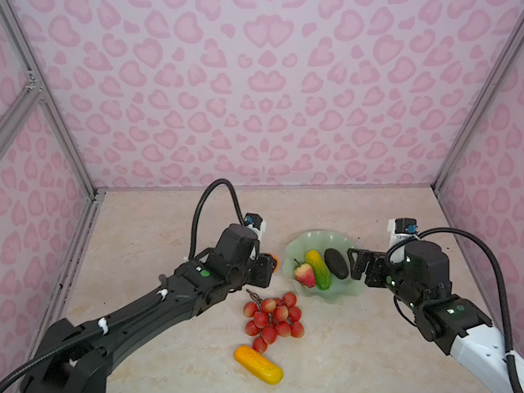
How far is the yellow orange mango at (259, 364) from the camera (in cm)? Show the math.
Endpoints: (236, 348), (282, 380)
True size ≈ 12.4 cm
Size in the image = √((282 − 236)² + (380 − 348)²) = 56 px
Focal length ≈ 360 px
Depth = focal length × true size ÷ size in the image = 360 × 12.4 ÷ 56 = 79.7 cm
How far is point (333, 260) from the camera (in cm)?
99.6
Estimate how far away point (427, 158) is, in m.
1.190
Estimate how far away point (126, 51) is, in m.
0.922
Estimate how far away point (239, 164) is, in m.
1.200
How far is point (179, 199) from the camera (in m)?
1.213
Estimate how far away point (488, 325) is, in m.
0.540
